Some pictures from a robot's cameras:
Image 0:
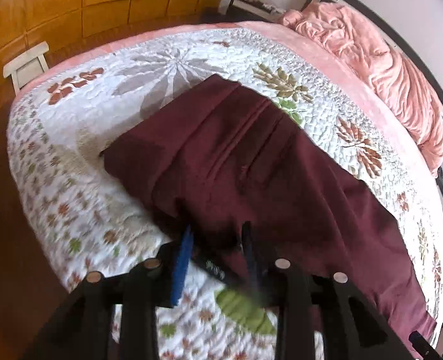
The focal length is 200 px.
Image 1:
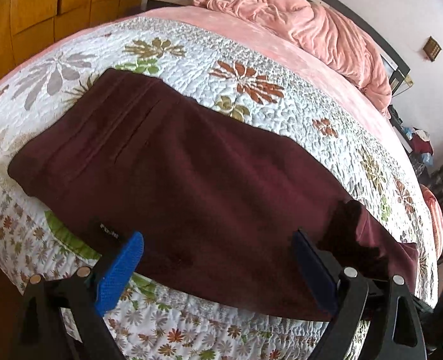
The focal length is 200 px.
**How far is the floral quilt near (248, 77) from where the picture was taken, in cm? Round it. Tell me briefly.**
The camera is 37 cm from the floral quilt near (248, 77).

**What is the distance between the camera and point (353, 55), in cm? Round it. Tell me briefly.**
It's roughly 86 cm from the lens.

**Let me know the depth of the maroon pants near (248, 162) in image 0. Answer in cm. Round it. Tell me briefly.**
Maybe 16 cm.

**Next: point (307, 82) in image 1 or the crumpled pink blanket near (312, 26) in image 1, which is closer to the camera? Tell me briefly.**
Point (307, 82) in image 1 is closer to the camera.

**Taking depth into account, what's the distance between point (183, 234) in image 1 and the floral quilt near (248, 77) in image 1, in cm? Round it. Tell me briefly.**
Roughly 36 cm.

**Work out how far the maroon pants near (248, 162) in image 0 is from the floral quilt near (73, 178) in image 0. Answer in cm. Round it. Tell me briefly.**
Roughly 16 cm.

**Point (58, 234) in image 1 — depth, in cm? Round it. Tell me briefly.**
Roughly 12 cm from the viewpoint.

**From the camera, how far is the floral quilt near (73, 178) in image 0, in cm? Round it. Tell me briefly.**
It's about 14 cm away.

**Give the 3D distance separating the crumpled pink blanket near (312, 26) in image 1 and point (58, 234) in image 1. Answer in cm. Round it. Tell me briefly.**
They're about 139 cm apart.

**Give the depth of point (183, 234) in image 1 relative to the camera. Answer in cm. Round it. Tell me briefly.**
15 cm or so.

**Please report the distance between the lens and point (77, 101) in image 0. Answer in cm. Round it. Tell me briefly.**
It's roughly 18 cm from the lens.

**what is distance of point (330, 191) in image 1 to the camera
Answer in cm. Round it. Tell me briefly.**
About 24 cm.

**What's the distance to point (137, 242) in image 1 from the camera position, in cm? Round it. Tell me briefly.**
It's roughly 10 cm from the lens.

